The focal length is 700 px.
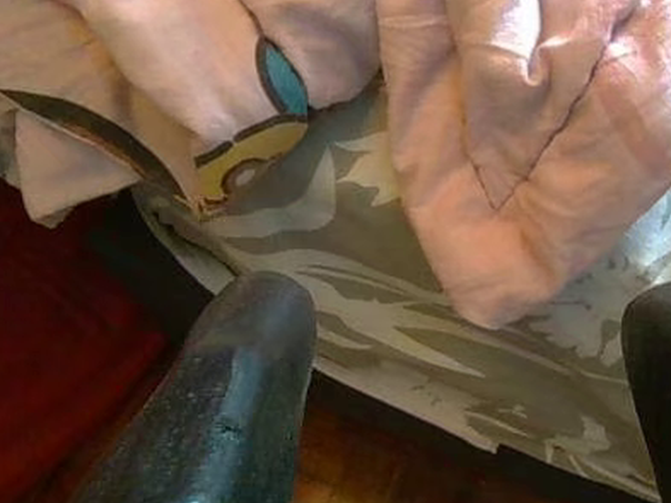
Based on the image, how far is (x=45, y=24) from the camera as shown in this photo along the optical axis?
0.30 metres

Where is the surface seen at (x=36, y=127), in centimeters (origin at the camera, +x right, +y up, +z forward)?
(-12.7, 5.3, 31.8)

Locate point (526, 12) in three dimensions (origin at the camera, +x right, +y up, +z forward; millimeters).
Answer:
(68, 85, 246)

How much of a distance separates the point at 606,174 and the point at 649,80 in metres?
0.03

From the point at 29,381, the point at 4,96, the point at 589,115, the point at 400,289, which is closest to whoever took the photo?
the point at 589,115

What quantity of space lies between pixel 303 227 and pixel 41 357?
35.6cm

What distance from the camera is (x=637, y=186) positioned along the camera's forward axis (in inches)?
9.18

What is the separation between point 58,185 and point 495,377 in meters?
0.24

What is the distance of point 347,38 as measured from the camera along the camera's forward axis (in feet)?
0.92

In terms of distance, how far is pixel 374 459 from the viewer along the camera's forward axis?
0.63 m

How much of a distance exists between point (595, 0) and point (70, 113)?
0.21 metres

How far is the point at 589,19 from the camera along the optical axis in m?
0.23

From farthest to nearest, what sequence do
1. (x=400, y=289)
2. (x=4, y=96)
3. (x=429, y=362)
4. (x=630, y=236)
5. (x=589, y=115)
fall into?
1. (x=429, y=362)
2. (x=400, y=289)
3. (x=4, y=96)
4. (x=630, y=236)
5. (x=589, y=115)

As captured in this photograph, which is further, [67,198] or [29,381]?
[29,381]

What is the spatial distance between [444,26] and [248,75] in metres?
0.08

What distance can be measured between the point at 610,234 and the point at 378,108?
11.3 cm

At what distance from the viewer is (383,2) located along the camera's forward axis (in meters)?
0.27

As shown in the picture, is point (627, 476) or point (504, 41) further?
point (627, 476)

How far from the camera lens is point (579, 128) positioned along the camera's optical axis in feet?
0.78

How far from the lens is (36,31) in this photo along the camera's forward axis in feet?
0.98

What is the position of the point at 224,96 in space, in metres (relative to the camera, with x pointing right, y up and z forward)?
(-0.041, 0.058, 0.270)

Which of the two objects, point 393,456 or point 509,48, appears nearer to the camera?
point 509,48

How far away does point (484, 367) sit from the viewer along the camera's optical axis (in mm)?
385
